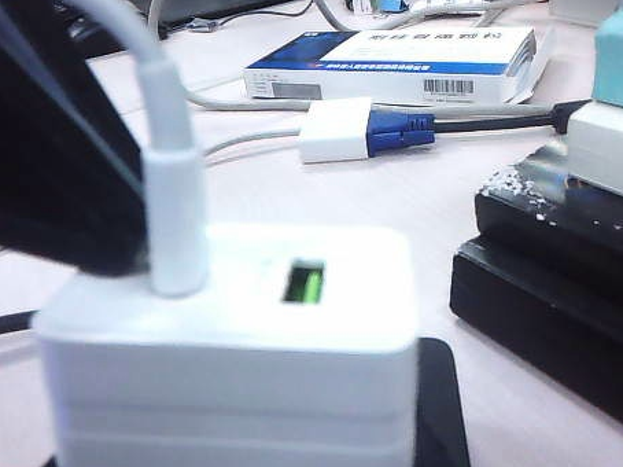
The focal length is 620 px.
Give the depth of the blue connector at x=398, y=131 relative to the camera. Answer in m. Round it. Somewhere near 0.35 m.
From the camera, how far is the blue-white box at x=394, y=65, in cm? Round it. It's 42 cm away.
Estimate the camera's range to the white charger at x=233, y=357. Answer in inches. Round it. Close to 3 in.
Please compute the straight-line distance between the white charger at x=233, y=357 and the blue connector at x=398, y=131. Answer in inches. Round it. I'd say 12 in.
